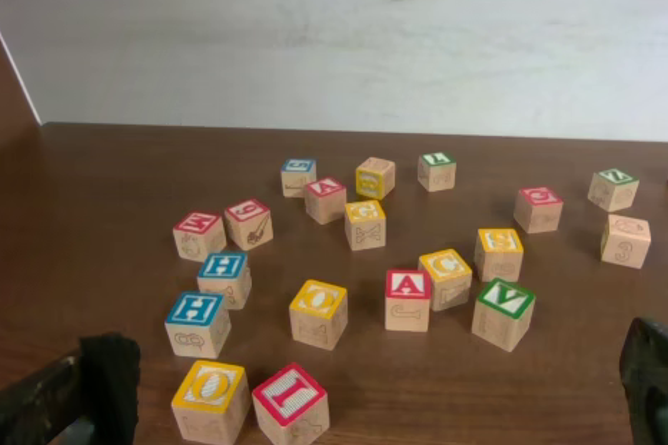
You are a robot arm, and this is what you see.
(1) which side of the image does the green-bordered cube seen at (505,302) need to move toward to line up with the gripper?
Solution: Left
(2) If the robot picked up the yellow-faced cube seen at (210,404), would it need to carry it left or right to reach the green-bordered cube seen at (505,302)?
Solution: Right
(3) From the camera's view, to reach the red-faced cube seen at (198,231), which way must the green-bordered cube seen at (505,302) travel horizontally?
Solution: Left
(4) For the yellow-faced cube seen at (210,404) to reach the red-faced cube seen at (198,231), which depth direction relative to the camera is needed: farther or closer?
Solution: Farther
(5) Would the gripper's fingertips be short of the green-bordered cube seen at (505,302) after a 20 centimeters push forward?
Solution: No
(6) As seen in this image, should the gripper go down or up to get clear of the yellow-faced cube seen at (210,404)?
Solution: Up
